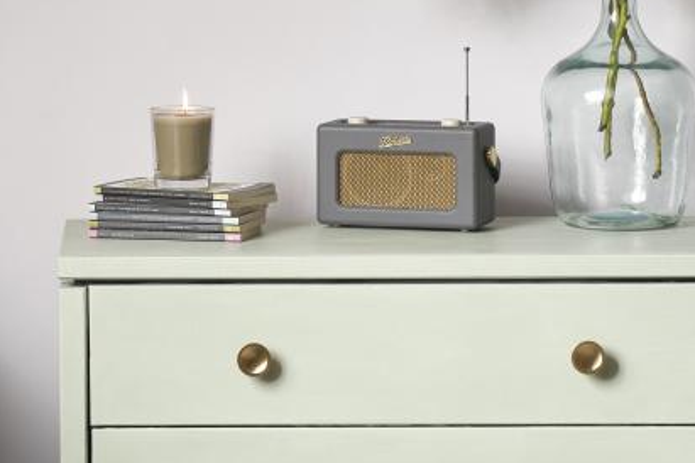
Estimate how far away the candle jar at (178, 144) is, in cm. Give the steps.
Opposite edges: (183, 95), (183, 184)
Actual size ≈ 11.0 cm
Size in pixels = 184 - 95 = 89 px
Focal length ≈ 2000 px
Depth = focal length × actual size / size in pixels = 2000 × 11.0 / 89 = 247.2 cm
